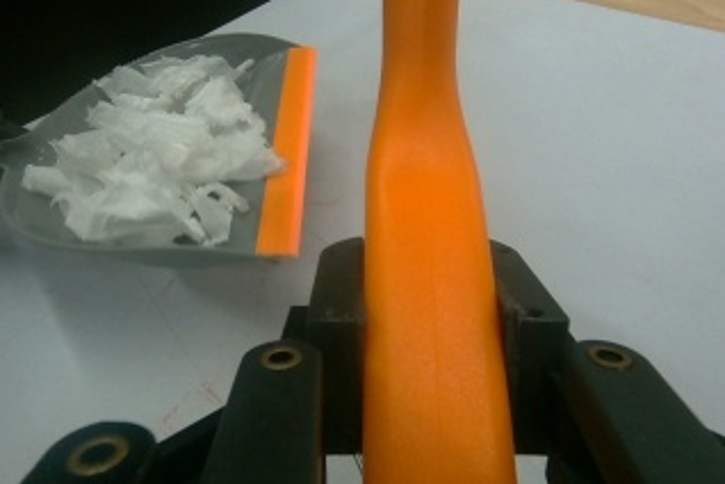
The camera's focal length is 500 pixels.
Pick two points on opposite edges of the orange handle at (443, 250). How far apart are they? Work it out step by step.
Physical span ≈ 2.2 cm
Edges: (368, 253), (489, 249)
Apparent span = √((489 - 368)² + (253 - 249)²) = 121 px
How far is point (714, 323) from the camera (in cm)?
20.4
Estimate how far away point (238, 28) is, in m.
0.489
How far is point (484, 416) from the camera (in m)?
0.074
